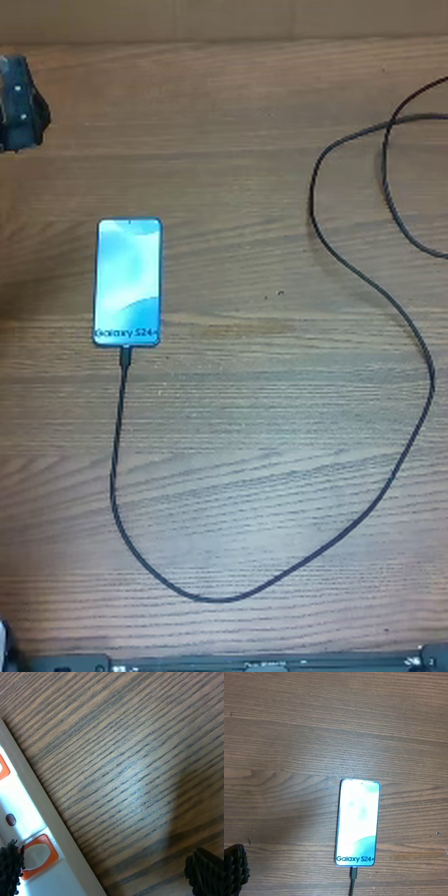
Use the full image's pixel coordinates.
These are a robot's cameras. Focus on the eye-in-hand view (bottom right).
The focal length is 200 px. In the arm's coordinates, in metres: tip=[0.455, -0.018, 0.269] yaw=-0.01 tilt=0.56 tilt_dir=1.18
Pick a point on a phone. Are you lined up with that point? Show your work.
Phone: at (358, 821)
Where the gripper would land: (308, 812)
Gap right in the picture: about 0.091 m
Gap up in the picture: about -0.017 m
Picture right, in the arm's axes = (cos(yaw), sin(yaw)) = (cos(-0.01), sin(-0.01)) = (1.000, -0.010)
Picture up, in the arm's axes = (-sin(yaw), cos(yaw)) = (0.010, 1.000)
Move = gap right * picture right + gap up * picture up = 0.091 * (1.000, -0.010) + (-0.017) * (0.010, 1.000) = (0.091, -0.018) m
Target = tip + move = (0.455, -0.018) + (0.091, -0.018) = (0.546, -0.036) m
Length of the move = sqrt(0.091^2 + (-0.018)^2) = 0.093 m
Lined up (within 0.02 m)? 0.093 >= 0.02, so no
